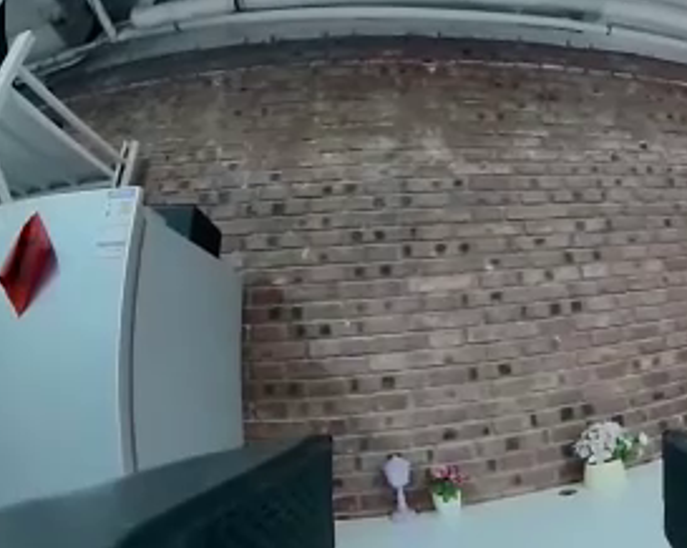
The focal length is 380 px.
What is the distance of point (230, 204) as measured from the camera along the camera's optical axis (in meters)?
1.442

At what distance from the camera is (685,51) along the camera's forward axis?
1184 mm

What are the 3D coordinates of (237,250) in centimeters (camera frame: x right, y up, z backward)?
(-36.0, 7.8, -139.1)

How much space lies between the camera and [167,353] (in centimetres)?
86.9

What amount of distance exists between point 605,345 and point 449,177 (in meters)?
0.819

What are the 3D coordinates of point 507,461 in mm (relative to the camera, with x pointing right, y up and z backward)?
(457, -596, -1043)

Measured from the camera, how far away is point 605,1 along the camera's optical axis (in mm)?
1082

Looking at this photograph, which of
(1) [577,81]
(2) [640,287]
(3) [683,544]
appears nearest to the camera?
(3) [683,544]

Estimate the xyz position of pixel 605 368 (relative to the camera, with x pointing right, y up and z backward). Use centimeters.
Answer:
(83.0, -33.8, -103.3)

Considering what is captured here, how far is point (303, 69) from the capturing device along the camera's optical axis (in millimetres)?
1551

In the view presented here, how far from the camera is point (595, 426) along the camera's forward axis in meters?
0.935

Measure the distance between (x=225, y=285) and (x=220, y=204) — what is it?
411 millimetres

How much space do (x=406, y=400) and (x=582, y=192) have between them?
3.220ft

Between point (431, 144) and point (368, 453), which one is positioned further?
point (431, 144)

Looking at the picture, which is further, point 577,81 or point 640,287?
point 577,81

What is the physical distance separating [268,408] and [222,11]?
1.446 meters

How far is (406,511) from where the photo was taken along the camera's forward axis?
1.035 meters

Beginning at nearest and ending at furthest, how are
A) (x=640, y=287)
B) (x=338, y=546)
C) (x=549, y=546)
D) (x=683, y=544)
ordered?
(x=683, y=544), (x=549, y=546), (x=338, y=546), (x=640, y=287)

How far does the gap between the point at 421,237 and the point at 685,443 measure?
4.053 ft

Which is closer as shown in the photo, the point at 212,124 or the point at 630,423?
the point at 630,423

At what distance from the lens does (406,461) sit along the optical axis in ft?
3.527

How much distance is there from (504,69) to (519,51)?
0.478 feet

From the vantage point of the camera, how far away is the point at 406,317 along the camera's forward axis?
1.217 m
